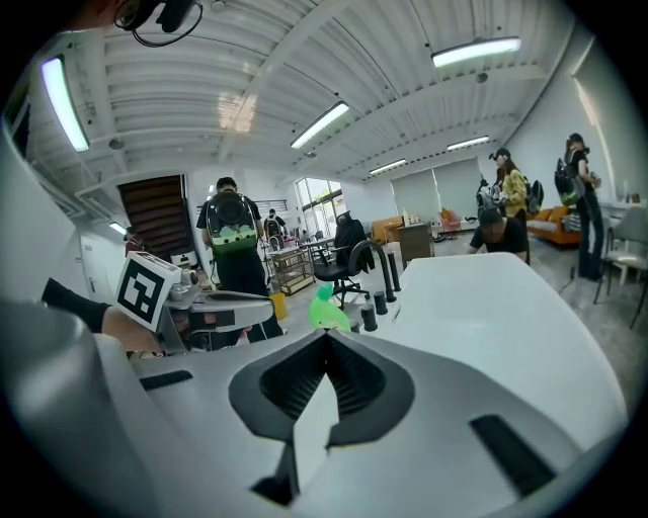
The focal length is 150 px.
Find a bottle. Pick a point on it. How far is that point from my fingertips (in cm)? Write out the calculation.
Where the fingertips would meet: at (314, 325), depth ≈ 10.7 cm
Bottle: at (326, 312), depth ≈ 31.3 cm
Ahead = object depth - fingertip depth = 31.3 - 10.7 = 20.6 cm
Right of the fingertips ≈ 1.3 cm
Down from the fingertips ≈ 7.2 cm
Straight-line distance = sqrt(ahead^2 + right^2 + down^2) = sqrt(20.6^2 + 1.3^2 + 7.2^2) = 21.9 cm
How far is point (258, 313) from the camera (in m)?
0.161
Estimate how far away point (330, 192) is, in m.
4.779
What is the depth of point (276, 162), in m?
3.243
